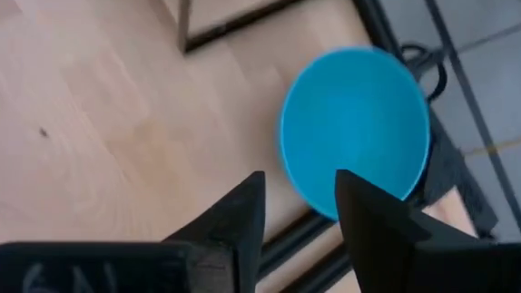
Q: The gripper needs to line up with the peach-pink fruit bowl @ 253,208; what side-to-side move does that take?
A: peach-pink fruit bowl not visible
